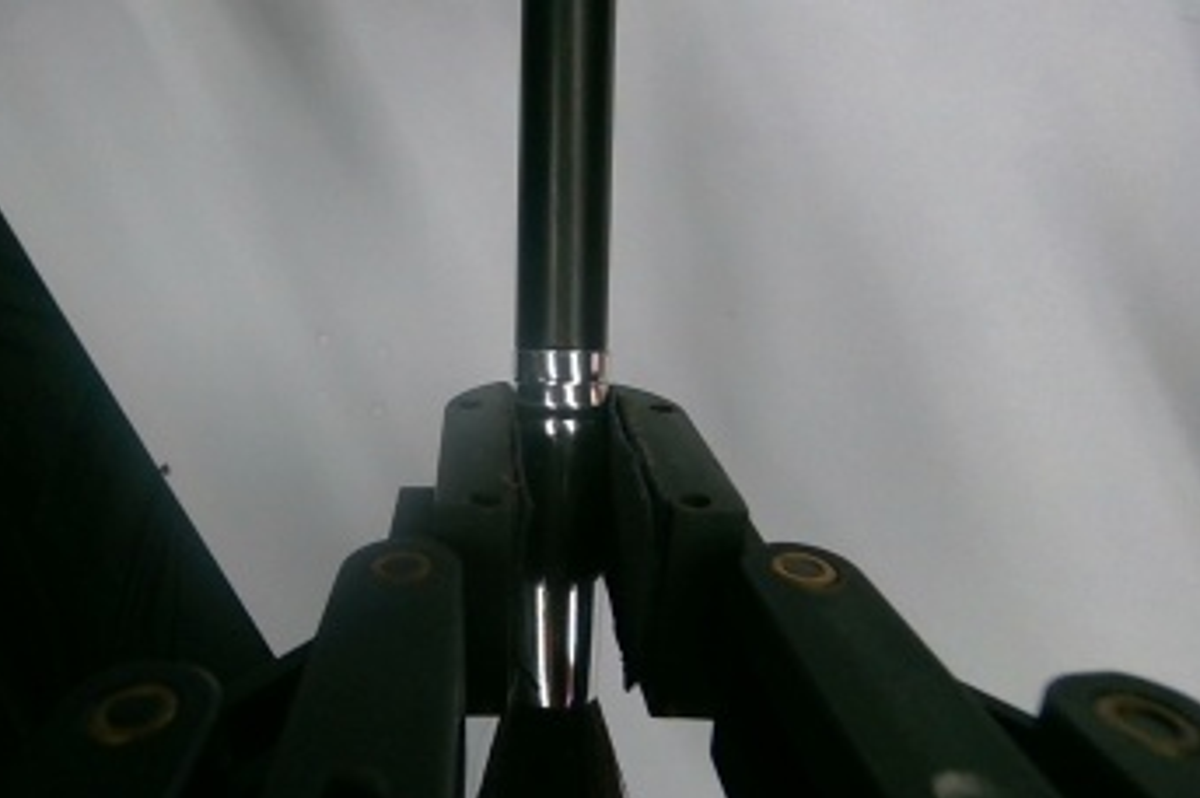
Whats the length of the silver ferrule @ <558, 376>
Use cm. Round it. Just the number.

1

